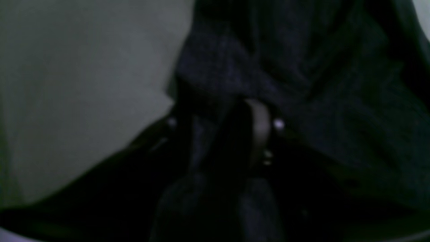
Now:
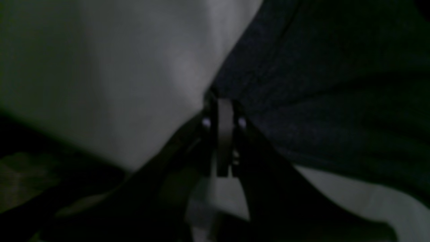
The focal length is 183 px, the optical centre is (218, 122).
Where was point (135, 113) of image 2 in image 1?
out of view
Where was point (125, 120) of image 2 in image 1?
out of view
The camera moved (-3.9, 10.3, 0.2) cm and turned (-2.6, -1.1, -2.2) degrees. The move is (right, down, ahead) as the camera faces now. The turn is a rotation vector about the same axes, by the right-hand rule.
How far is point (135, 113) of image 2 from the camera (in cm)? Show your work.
Match in image 1: out of view, so can't triangulate
Depth ≈ 11.8 cm
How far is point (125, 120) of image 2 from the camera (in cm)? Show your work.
Match in image 1: out of view, so can't triangulate
Depth ≈ 11.8 cm
